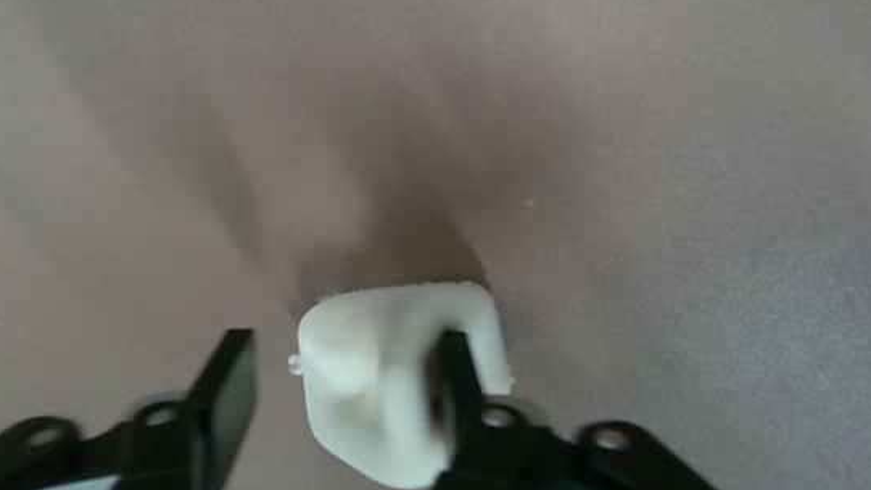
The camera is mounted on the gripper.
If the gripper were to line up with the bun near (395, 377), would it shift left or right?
Right.
